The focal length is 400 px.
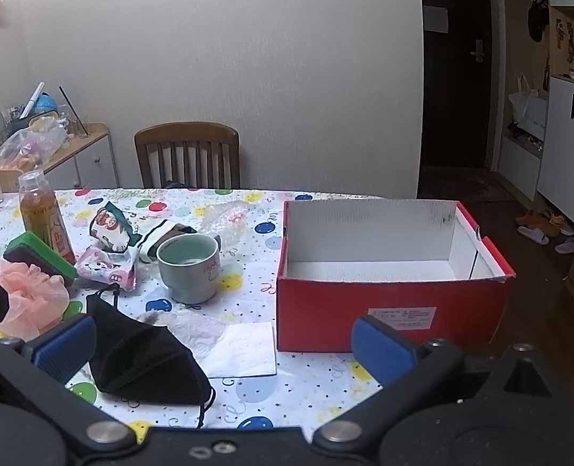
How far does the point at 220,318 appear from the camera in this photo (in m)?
0.519

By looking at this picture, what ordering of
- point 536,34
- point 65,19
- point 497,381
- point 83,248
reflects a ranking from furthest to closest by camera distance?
point 536,34 → point 65,19 → point 83,248 → point 497,381

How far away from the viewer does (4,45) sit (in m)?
1.154

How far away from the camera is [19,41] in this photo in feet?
4.093

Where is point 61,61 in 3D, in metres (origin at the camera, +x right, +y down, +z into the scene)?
(-0.925, -0.731, 1.359)

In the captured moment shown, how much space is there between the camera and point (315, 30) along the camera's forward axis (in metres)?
1.328

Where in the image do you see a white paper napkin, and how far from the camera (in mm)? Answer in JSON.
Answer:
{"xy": [240, 350], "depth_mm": 460}

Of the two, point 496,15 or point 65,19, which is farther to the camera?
point 496,15

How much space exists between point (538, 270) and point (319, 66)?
1579 millimetres

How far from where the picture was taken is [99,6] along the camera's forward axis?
126.1cm

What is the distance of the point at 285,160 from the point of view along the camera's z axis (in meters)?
1.568

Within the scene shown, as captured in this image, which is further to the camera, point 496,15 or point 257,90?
point 496,15

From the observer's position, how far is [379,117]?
147.6 cm

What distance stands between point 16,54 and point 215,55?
33.71 inches

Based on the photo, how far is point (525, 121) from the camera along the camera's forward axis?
2565mm

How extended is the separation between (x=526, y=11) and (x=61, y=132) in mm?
3250

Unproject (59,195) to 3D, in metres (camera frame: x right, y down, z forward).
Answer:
(-0.600, -0.099, 0.927)

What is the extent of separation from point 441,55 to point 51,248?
10.024 ft

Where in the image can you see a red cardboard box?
(389,313)
